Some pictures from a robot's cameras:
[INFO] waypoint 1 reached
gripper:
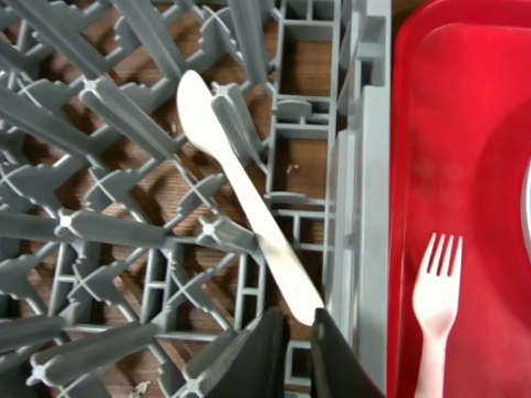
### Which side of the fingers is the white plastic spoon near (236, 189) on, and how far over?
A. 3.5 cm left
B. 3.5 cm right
A.

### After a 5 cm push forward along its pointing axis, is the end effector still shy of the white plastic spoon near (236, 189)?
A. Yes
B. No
A.

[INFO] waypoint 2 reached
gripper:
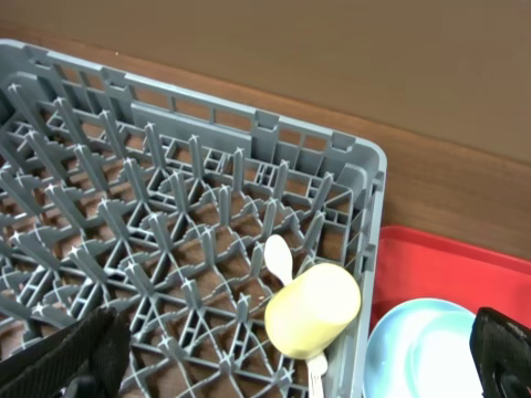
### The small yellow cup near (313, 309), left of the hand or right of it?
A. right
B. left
A.

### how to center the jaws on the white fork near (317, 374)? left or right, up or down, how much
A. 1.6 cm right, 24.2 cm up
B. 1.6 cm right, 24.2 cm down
B.

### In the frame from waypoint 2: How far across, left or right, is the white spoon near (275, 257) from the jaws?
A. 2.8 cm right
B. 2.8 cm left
B.

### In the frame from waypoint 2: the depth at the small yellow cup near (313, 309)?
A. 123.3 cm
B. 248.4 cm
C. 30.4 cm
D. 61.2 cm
C.

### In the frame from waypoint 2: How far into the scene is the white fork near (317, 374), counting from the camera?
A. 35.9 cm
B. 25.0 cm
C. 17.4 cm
A.

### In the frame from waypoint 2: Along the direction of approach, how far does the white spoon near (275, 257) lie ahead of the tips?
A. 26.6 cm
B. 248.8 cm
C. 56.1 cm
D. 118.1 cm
A.

